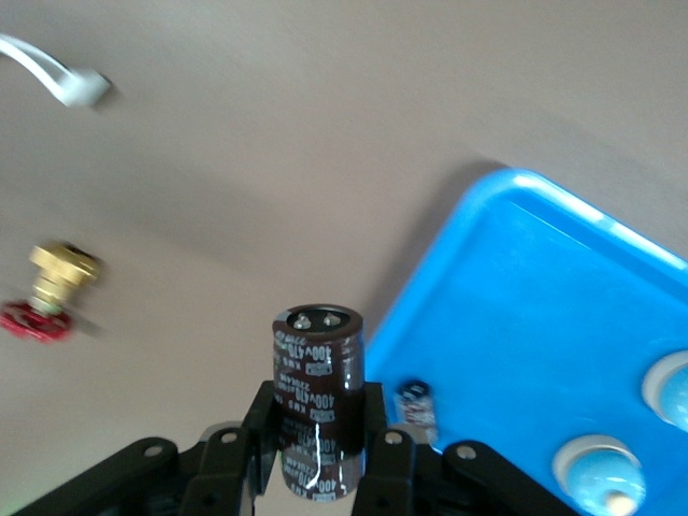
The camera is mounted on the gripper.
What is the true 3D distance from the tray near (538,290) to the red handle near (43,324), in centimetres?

39.0 cm

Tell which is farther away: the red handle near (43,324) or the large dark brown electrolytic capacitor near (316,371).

The red handle

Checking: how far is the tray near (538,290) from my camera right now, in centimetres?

31.9 cm

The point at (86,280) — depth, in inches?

13.3 in

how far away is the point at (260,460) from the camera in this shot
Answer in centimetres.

12.5 cm

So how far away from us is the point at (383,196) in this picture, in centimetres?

30.9 cm

